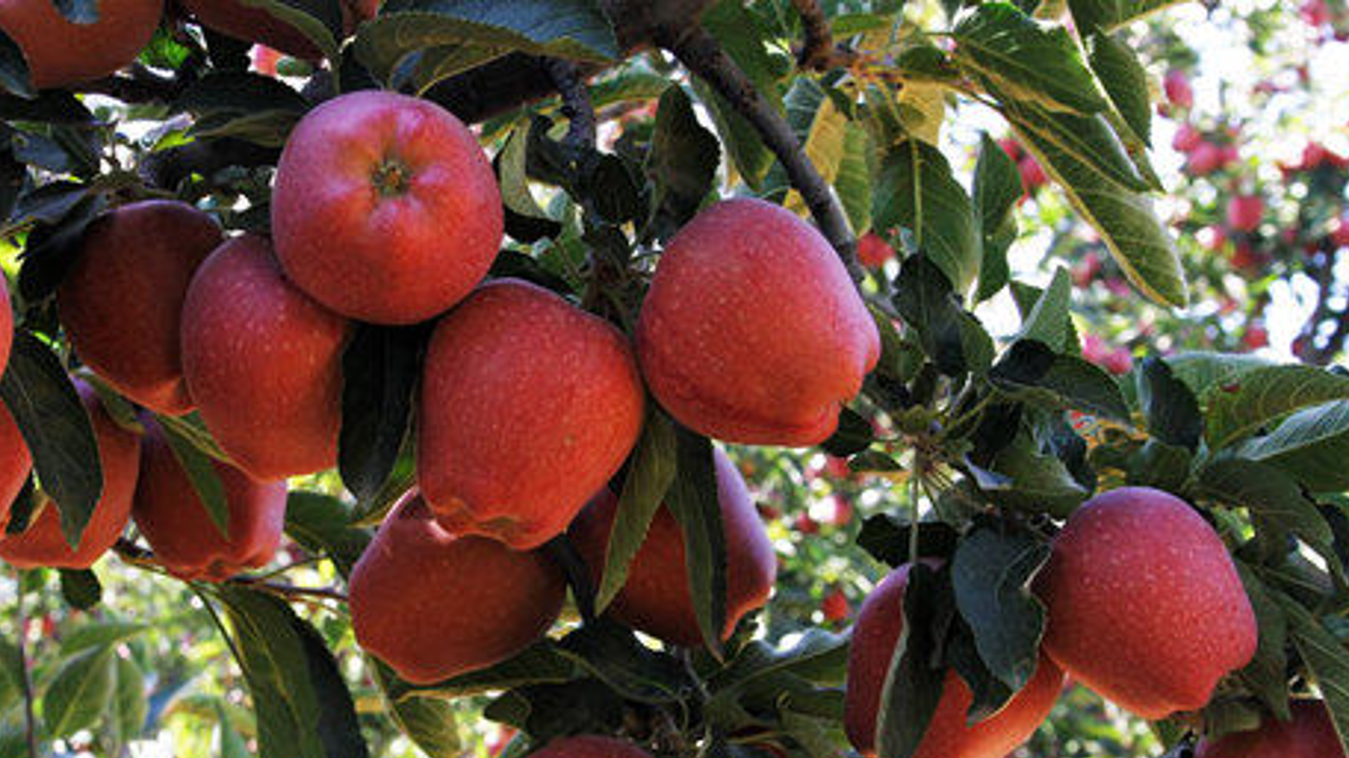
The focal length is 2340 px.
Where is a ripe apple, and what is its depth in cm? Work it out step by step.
Location: (523, 414)
Edges: (488, 535), (553, 296)
Apparent size = sqrt((553 - 488)^2 + (535 - 296)^2) = 248 px
Physical size: about 7.7 cm
Depth = focal length * physical size / apparent size = 2340 * 7.7 / 248 = 72.7 cm
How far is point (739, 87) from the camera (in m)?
0.800
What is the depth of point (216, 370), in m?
0.719
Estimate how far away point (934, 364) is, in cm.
78.3
